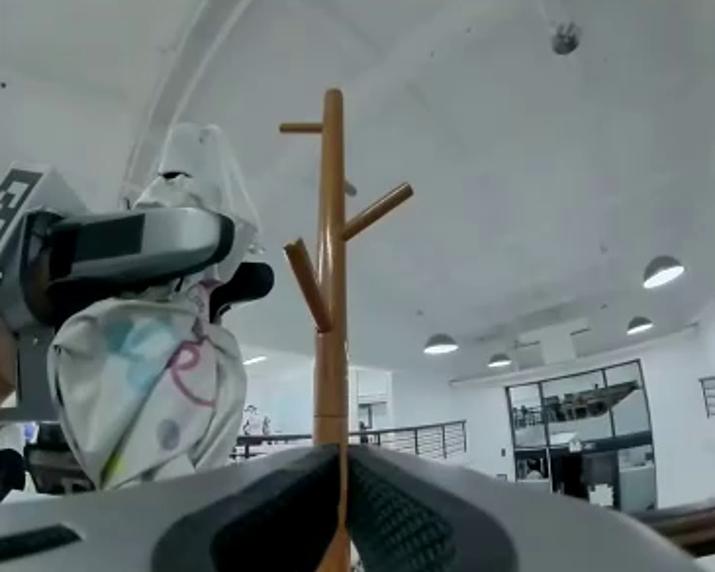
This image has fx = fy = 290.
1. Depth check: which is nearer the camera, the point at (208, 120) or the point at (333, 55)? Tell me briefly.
The point at (333, 55), by the look of it.
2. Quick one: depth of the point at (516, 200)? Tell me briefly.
The point at (516, 200) sits about 10.7 feet away.
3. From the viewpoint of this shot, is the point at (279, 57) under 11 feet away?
Yes.
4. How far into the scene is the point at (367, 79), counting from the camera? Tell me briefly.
Close to 7.0 feet.
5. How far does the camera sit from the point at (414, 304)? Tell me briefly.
Approximately 17.0 feet.
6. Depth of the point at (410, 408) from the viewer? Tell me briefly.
I'd estimate 18.7 feet.
